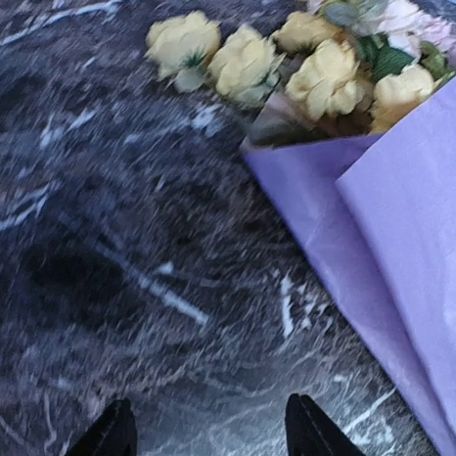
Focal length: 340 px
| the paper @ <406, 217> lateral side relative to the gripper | Right |
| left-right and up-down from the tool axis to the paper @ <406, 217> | 107 millimeters right; 32 millimeters up |
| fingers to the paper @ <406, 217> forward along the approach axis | 88 millimeters |
